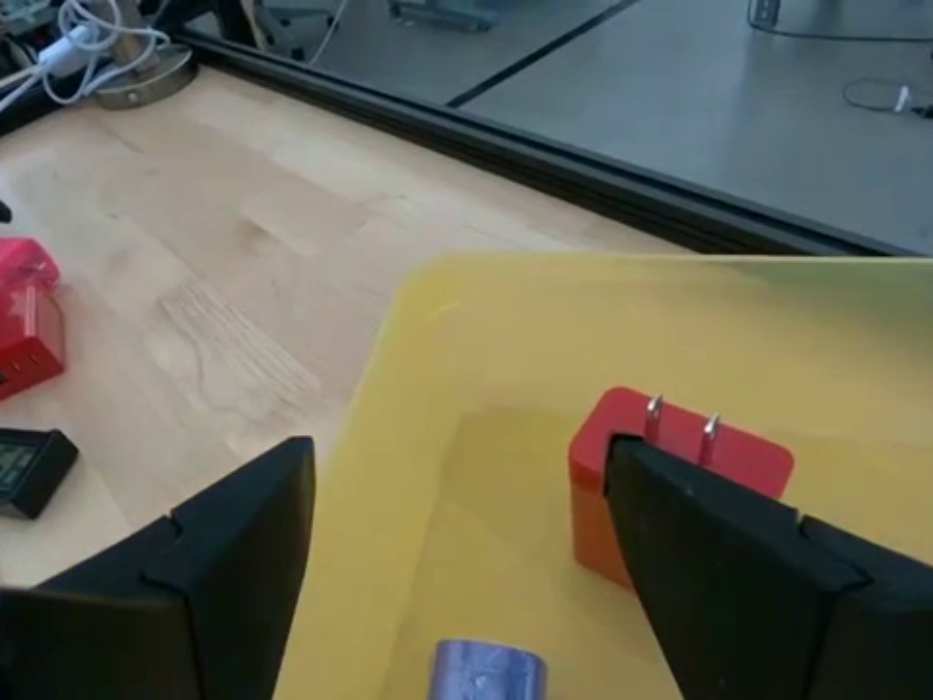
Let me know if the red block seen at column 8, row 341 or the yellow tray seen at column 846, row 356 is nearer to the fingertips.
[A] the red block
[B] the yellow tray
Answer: B
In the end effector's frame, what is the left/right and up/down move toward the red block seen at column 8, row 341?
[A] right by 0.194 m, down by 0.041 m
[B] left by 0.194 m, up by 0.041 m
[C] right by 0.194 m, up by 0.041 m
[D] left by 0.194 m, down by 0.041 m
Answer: D
